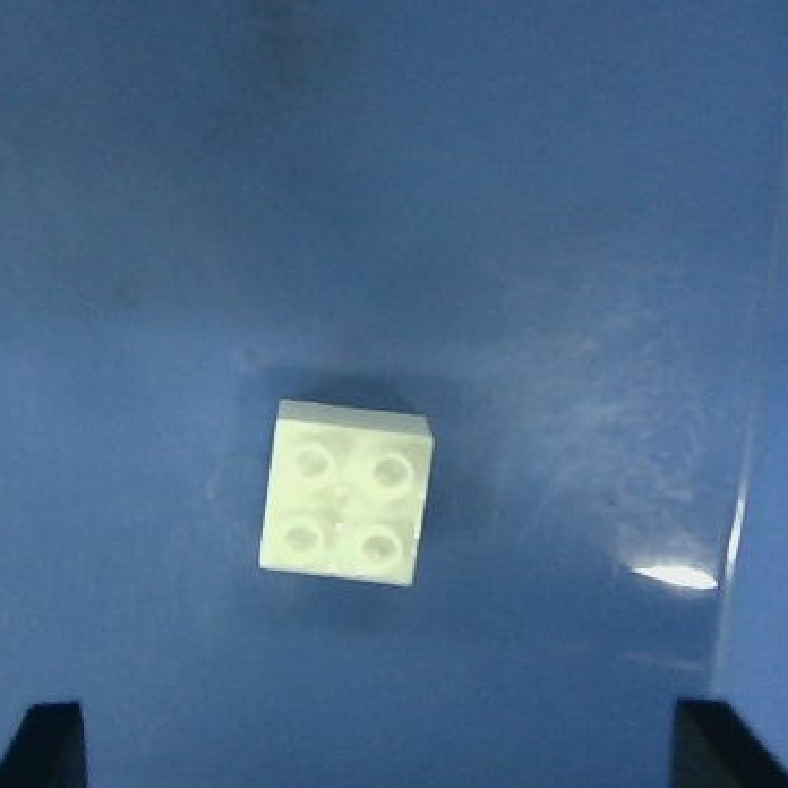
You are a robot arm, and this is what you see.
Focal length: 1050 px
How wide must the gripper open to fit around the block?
0.032 m
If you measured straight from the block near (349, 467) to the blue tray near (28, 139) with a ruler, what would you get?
0.097 m
